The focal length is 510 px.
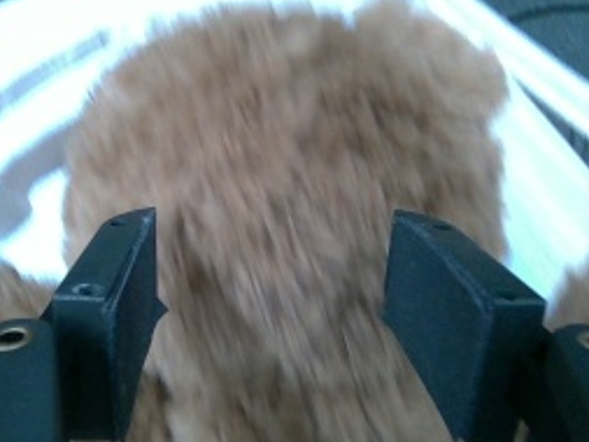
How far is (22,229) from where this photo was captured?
32.2cm

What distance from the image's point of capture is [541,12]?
136.0cm

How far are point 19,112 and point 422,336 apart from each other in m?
0.363

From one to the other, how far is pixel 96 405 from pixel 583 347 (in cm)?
6.7

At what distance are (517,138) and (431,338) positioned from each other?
0.335 metres

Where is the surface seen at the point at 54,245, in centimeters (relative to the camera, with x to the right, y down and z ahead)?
(-16.0, 1.7, 31.9)

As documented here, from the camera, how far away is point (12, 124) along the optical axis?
1.156ft

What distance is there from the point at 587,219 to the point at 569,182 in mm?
29

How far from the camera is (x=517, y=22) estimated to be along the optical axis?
1.345 meters

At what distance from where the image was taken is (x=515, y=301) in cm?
7.5

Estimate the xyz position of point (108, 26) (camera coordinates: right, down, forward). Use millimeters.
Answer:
(-151, -159, 391)

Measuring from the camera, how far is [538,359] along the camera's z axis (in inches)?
2.98

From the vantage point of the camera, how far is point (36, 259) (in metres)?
0.315

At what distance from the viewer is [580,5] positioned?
4.509ft

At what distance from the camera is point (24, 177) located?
0.336m

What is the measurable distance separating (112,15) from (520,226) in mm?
344

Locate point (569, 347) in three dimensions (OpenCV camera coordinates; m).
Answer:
(0.035, 0.016, 0.071)

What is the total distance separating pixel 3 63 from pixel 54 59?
0.042 metres
